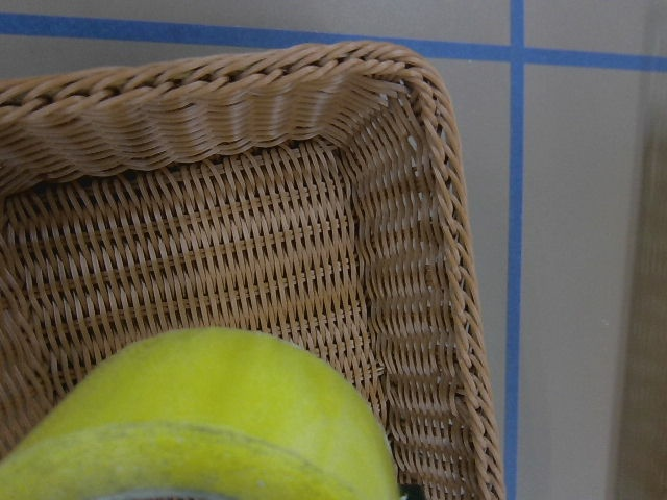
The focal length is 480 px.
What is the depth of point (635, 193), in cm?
33.8
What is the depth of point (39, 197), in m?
0.235
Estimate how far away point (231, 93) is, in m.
0.205
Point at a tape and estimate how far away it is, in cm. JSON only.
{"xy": [212, 411], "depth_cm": 10.3}
